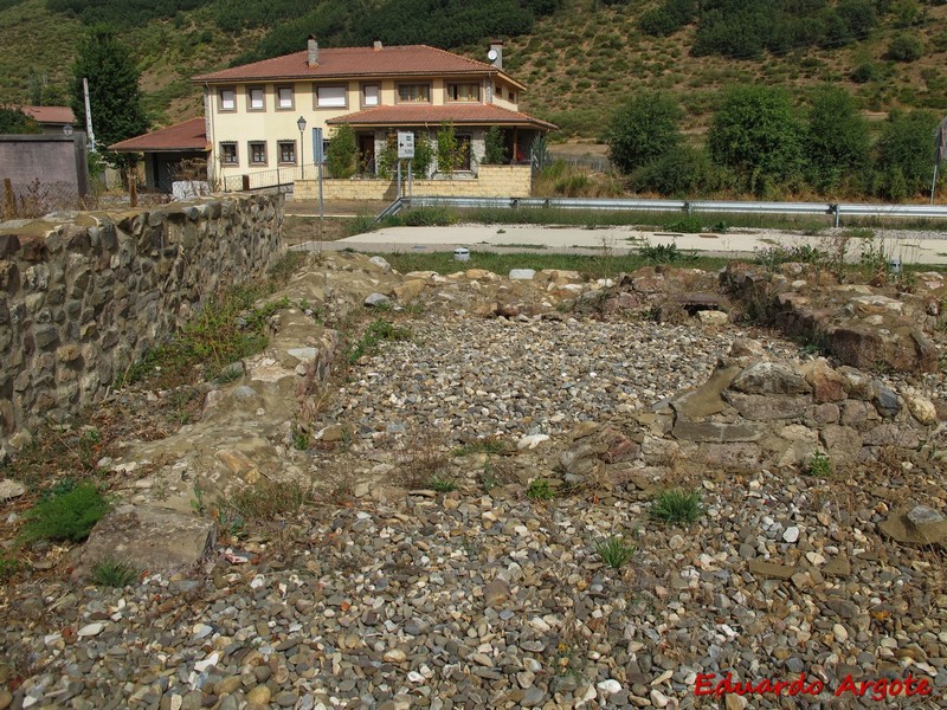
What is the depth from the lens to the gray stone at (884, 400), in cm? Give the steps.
Opposite edges: (872, 381), (900, 410)
Actual size across the view ≈ 25.8 cm
Size in the image = √((900 − 872)² + (410 − 381)²) = 40 px
Focal length ≈ 880 px
Depth = focal length × actual size ÷ size in the image = 880 × 25.8 ÷ 40 = 567.6 cm
